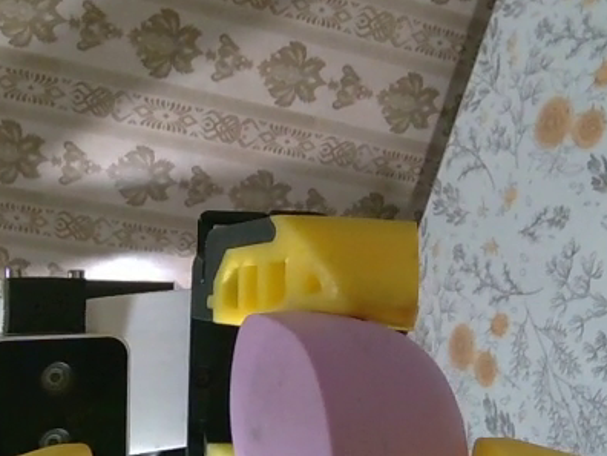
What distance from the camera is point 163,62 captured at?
23.95 inches

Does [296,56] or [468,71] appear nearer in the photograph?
[296,56]

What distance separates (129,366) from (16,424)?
1.30 inches

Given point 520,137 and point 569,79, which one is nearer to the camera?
point 569,79

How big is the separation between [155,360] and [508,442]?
5.08 inches

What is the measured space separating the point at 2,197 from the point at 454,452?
63.6cm

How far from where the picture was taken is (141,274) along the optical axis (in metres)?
0.68

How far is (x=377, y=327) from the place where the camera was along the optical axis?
0.326 feet

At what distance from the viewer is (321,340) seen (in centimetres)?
9.2

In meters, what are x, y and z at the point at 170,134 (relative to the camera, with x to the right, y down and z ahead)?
(-0.142, -0.100, 0.636)

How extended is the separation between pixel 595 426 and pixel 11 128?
1.886ft

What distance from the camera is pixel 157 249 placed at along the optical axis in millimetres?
678

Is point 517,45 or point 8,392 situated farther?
point 517,45

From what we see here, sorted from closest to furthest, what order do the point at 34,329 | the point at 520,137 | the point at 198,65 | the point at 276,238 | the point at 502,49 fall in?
the point at 276,238 → the point at 34,329 → the point at 520,137 → the point at 502,49 → the point at 198,65

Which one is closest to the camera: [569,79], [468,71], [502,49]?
[569,79]

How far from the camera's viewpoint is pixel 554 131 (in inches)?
18.39

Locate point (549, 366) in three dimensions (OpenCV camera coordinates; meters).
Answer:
(0.174, 0.098, 0.429)

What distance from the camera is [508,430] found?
1.501ft

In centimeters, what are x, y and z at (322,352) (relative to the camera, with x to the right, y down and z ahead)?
(0.3, 1.9, 9.0)

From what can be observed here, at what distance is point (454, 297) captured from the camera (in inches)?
21.93

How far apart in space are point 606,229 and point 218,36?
1.331 feet

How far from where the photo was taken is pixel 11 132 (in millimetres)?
599

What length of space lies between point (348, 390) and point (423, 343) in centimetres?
53.2
